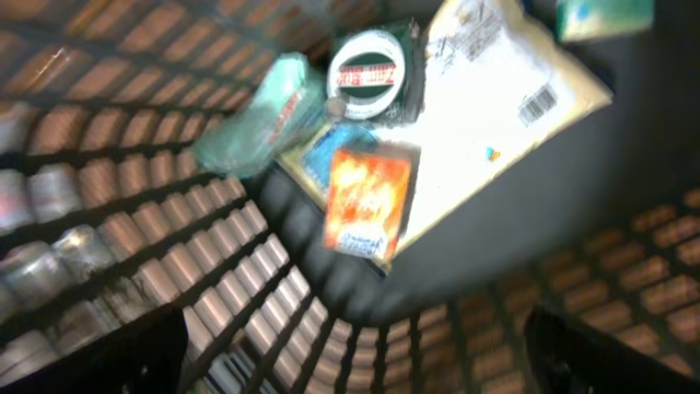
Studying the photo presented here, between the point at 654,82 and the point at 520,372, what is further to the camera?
the point at 654,82

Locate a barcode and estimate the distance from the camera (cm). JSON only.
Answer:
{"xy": [538, 104], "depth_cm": 23.6}

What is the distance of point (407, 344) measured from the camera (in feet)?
0.95

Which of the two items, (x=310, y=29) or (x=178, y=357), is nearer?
(x=178, y=357)

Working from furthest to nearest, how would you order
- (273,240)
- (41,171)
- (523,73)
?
(273,240), (523,73), (41,171)

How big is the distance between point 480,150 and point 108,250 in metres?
0.24

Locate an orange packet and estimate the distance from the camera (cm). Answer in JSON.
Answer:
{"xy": [366, 203], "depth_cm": 24.9}

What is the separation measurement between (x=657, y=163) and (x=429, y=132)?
17.4 centimetres

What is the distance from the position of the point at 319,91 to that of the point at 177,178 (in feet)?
0.39

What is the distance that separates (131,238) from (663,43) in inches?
14.62

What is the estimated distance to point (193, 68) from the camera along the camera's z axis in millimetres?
189

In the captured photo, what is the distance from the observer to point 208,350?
21.4 centimetres

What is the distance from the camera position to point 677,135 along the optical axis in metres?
0.26

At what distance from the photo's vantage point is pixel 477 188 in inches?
10.31

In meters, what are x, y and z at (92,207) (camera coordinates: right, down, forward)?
(-0.139, 0.005, 0.187)

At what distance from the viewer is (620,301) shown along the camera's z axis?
215 mm

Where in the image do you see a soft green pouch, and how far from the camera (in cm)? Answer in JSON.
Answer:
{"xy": [257, 115], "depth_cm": 25.6}

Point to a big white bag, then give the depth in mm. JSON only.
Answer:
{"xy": [493, 120], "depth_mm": 243}

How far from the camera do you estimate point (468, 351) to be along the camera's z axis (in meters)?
0.25

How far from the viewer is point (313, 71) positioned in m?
0.26

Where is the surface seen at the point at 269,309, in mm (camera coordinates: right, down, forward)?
(-64, 85, 271)
